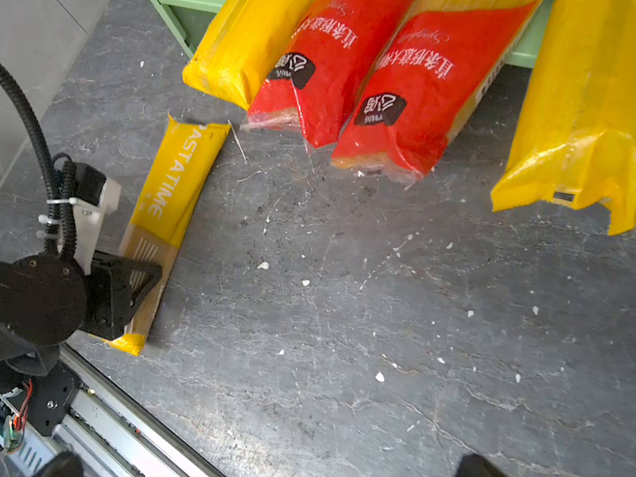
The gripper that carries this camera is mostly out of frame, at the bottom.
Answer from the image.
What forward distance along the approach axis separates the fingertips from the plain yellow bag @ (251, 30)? 291 mm
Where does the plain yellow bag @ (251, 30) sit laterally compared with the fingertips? 22 mm to the left
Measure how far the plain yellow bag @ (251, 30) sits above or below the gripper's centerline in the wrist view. 101 mm up
